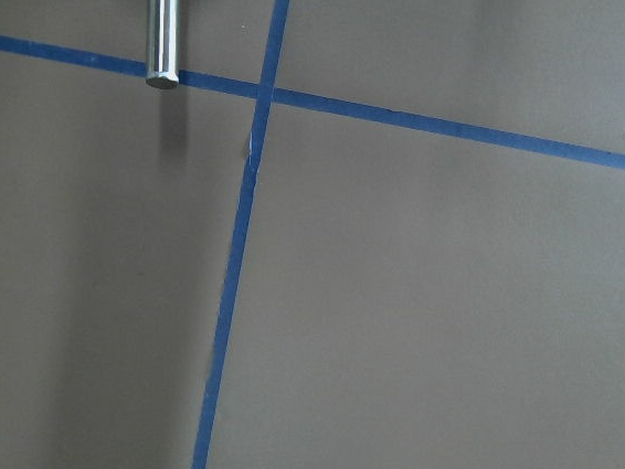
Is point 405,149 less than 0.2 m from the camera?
No.
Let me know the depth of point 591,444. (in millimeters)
Around 370 mm.
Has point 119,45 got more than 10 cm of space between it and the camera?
Yes.
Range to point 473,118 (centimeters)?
Somewhere near 36.0 cm.
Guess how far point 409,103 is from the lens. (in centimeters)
Around 35.8 cm.
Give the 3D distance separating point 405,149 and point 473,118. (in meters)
Around 0.052 m, point to point.
